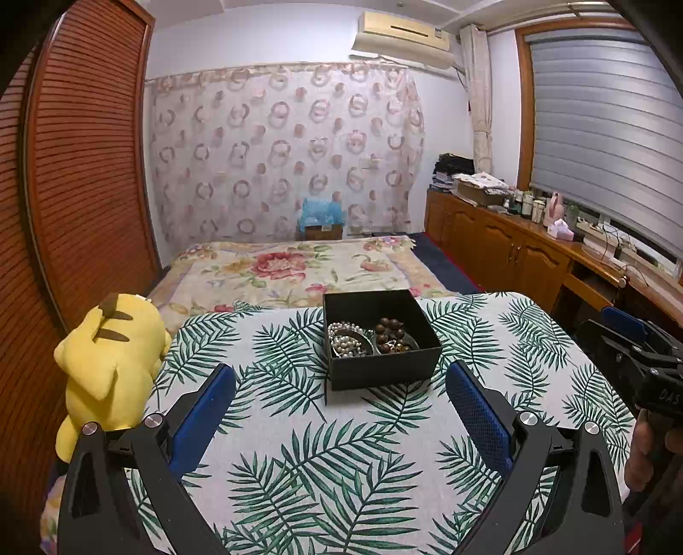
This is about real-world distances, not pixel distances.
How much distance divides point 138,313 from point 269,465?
1.828ft

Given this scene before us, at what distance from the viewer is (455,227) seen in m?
1.90

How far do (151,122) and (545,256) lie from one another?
9.570 ft

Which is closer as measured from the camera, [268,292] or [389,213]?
[268,292]

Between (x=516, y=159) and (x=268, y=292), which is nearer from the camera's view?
(x=268, y=292)

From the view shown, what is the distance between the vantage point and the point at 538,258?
3.782 ft

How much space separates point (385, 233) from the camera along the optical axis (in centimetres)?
228.0

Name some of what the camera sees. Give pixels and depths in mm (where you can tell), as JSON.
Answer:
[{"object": "open black box", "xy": [384, 367], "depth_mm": 279}, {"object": "wooden cabinet run", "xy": [504, 239], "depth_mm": 1406}, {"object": "worktop", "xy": [384, 470], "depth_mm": 207}, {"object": "brown wooden bead bracelet", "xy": [391, 331]}, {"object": "ring-patterned curtain", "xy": [282, 145]}, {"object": "pearl bead strand", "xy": [348, 340]}]

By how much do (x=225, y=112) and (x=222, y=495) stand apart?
222.9cm

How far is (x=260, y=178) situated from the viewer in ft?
6.18

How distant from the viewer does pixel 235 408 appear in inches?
10.32

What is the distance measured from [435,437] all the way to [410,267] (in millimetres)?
1087

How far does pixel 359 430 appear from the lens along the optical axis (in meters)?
0.25

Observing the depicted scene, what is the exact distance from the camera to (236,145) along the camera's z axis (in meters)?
1.70

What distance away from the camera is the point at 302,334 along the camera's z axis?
1.247ft

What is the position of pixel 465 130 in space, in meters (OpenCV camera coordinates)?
(1.169, -1.505, 1.930)

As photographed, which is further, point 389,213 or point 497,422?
point 389,213

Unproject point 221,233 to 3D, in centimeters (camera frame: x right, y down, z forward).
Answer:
(-100.7, -47.7, 200.8)
